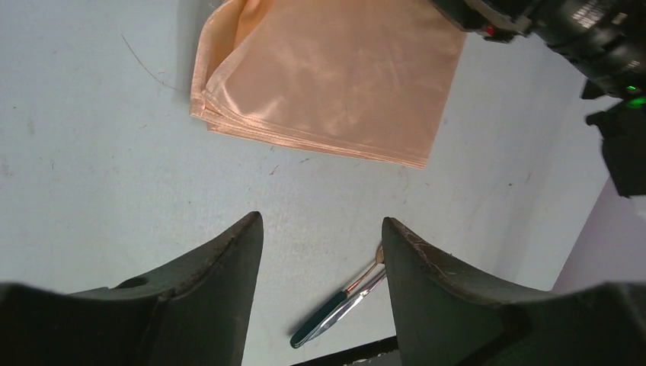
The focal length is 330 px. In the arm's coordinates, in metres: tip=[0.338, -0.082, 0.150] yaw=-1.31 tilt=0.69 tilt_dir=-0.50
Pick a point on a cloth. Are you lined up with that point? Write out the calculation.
Cloth: at (324, 74)
Spot straight below the gripper: (235, 146)
Error right in the image: about 0.082 m
Error up in the image: about 0.052 m
Image right, in the arm's axes = (cos(yaw), sin(yaw)) = (cos(-1.31), sin(-1.31)) = (0.258, -0.966)
Image up, in the arm's axes = (-sin(yaw), cos(yaw)) = (0.966, 0.258)
Move = error right * image right + error up * image up = 0.082 * (0.258, -0.966) + 0.052 * (0.966, 0.258) = (0.071, -0.066) m
Target = tip + move = (0.338, -0.082) + (0.071, -0.066) = (0.409, -0.148) m
Length of the move = sqrt(0.071^2 + (-0.066)^2) = 0.097 m
Lined up (within 0.02 m)? 0.097 >= 0.02, so no
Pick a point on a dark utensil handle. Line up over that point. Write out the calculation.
Dark utensil handle: at (340, 297)
Spot straight below the gripper: (235, 146)
Error right in the image: about 0.102 m
Error up in the image: about -0.201 m
Image right, in the arm's axes = (cos(yaw), sin(yaw)) = (cos(-1.31), sin(-1.31)) = (0.258, -0.966)
Image up, in the arm's axes = (-sin(yaw), cos(yaw)) = (0.966, 0.258)
Move = error right * image right + error up * image up = 0.102 * (0.258, -0.966) + (-0.201) * (0.966, 0.258) = (-0.168, -0.150) m
Target = tip + move = (0.338, -0.082) + (-0.168, -0.150) = (0.170, -0.232) m
Length of the move = sqrt((-0.168)^2 + (-0.150)^2) = 0.225 m
Lined up to begin with (within 0.02 m)? 0.225 >= 0.02, so no
